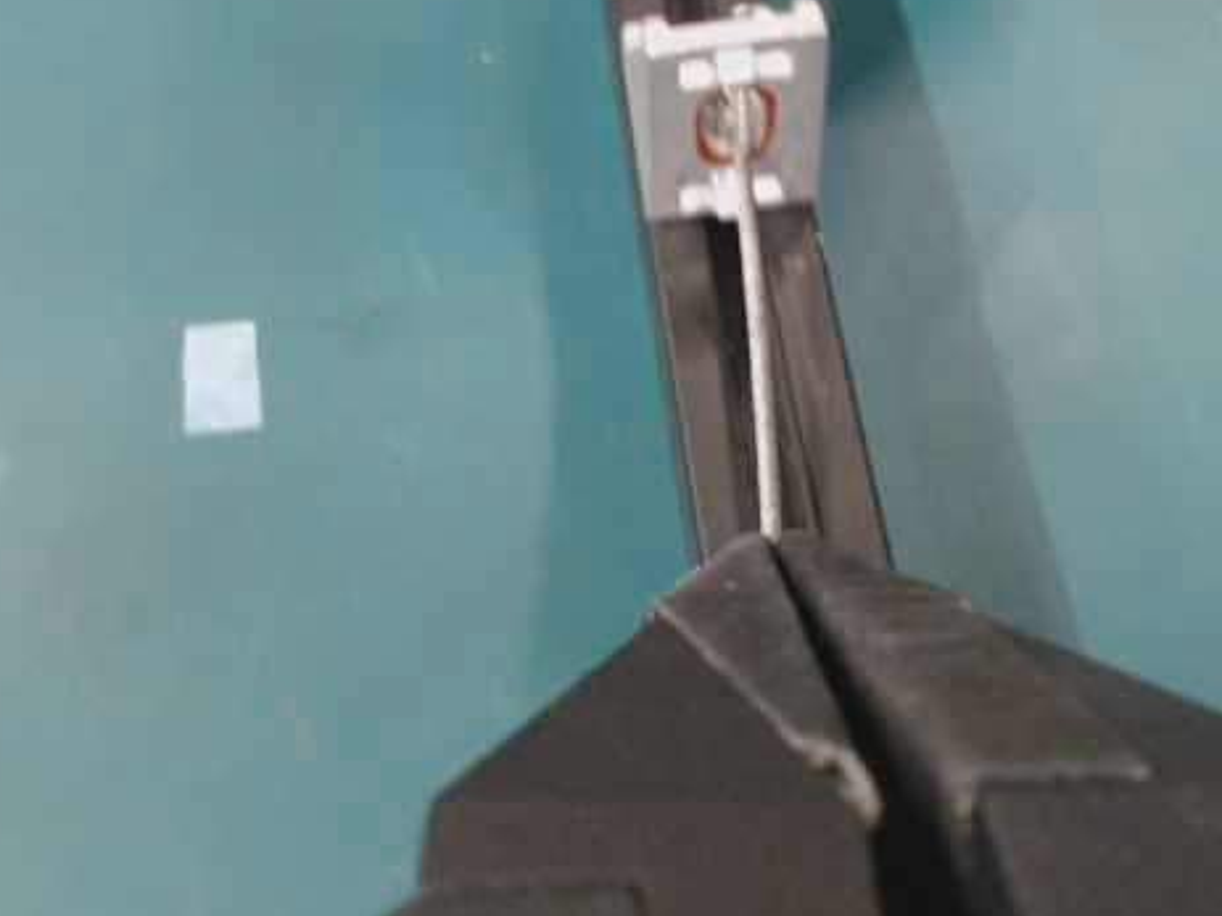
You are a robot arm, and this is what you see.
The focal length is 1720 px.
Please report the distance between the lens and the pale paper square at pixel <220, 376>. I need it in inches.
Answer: About 9.4 in from the camera.
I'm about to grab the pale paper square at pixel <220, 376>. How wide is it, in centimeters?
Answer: I'd put it at 1.1 cm.
